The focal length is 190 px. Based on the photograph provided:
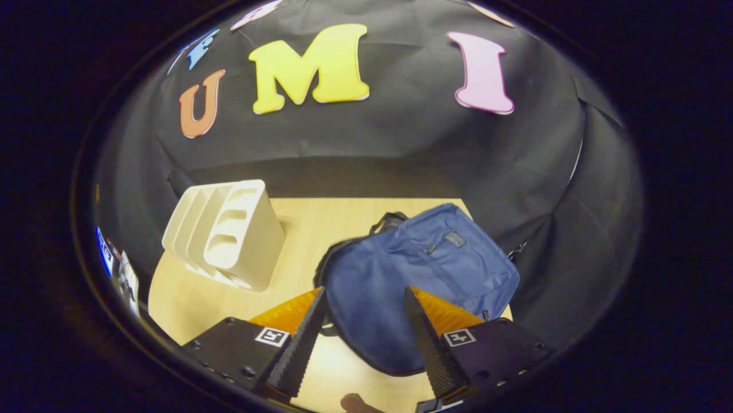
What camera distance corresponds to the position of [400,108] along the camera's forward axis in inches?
14.82

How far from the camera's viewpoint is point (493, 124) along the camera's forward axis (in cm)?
34.4

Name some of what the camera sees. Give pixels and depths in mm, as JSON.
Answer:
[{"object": "wooden table", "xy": [338, 218], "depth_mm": 564}, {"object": "blue schoolbag", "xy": [418, 275], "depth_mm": 341}, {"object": "white slotted bookshelf", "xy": [229, 235], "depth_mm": 329}]

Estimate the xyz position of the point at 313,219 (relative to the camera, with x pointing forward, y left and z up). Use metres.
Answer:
(0.565, 0.149, 0.016)

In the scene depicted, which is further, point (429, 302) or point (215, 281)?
point (215, 281)

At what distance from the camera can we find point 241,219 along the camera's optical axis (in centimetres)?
36.5

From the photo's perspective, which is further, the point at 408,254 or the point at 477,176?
the point at 477,176

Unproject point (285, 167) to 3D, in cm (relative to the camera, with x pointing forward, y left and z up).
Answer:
(54.7, 24.6, 20.5)

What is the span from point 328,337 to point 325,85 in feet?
2.172

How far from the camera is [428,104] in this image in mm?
354

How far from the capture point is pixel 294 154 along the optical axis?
0.507m

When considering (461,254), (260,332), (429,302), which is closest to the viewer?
(260,332)

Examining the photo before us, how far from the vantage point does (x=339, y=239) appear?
0.500 m

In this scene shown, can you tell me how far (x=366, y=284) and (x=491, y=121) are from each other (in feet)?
1.791

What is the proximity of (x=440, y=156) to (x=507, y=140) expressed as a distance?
0.225 m

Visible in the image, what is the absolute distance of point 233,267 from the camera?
287mm

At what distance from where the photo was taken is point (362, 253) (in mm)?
383

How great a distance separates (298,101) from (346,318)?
594 millimetres
